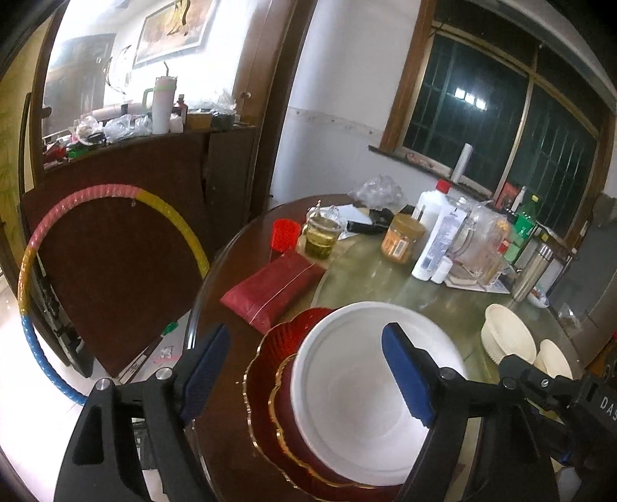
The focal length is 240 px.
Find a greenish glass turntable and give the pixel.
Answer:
(385, 282)

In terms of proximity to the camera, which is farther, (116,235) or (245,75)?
(245,75)

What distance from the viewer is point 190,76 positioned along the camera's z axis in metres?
0.80

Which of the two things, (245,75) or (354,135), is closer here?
(245,75)

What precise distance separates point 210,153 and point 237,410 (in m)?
1.15

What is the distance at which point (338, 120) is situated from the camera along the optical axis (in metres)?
1.48

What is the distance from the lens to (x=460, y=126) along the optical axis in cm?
125.6

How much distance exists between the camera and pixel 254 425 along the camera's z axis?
0.13 metres

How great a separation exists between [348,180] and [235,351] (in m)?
1.61

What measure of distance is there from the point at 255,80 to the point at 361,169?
3.116ft

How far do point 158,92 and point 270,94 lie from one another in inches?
33.93

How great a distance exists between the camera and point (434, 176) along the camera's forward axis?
4.529ft

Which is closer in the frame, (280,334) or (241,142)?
(280,334)

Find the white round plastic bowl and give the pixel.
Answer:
(347, 386)

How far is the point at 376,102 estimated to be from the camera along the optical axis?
51.64 inches

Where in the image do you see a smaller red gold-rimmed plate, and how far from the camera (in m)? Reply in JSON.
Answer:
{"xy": [283, 402], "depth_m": 0.169}

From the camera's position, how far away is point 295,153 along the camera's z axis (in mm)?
1722

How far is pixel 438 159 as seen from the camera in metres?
1.43

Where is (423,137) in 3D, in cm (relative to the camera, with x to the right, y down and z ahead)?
(85.5, -90.1, 141.3)

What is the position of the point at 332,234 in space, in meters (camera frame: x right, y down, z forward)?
(0.047, -0.047, 0.423)
